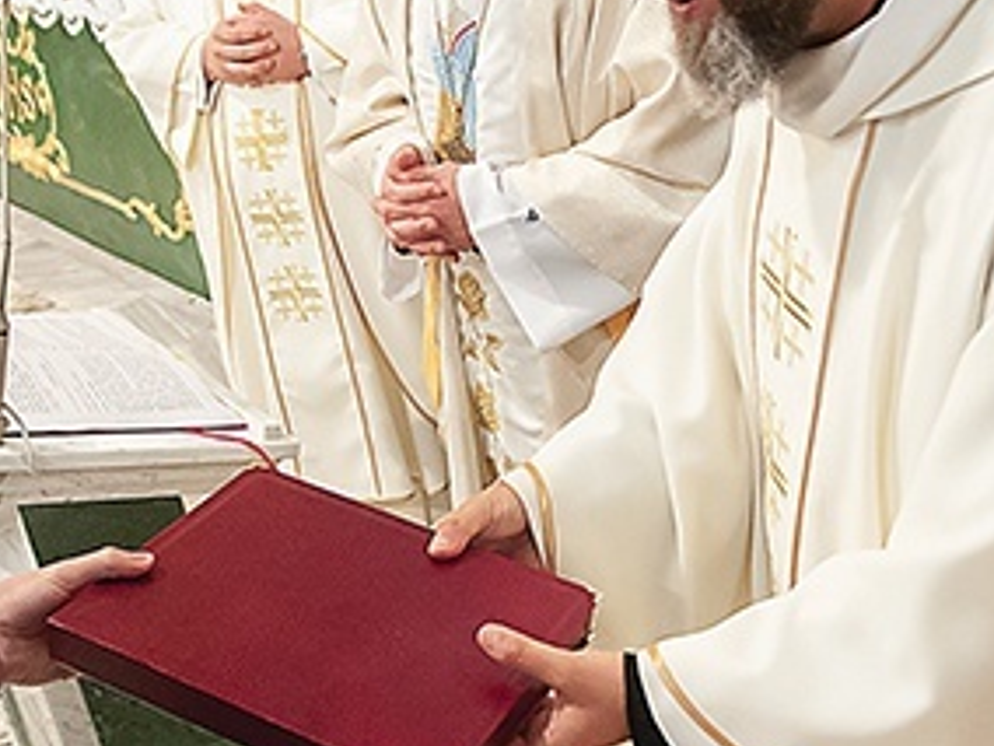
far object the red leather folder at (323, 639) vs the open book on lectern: the open book on lectern
